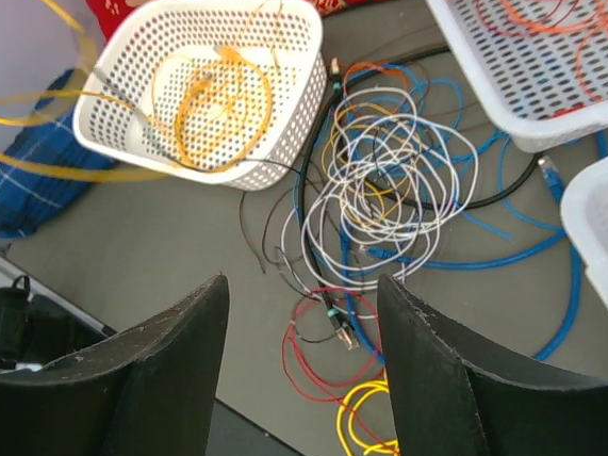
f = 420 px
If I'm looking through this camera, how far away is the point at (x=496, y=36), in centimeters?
43.9 centimeters.
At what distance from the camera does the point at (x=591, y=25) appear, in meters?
0.404 meters.
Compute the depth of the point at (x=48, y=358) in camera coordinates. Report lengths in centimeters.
52.3 centimeters.
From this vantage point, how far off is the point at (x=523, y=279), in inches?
14.5 inches.
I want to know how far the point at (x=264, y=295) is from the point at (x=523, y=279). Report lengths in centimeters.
26.4 centimeters.
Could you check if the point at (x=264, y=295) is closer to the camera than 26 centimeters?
No.
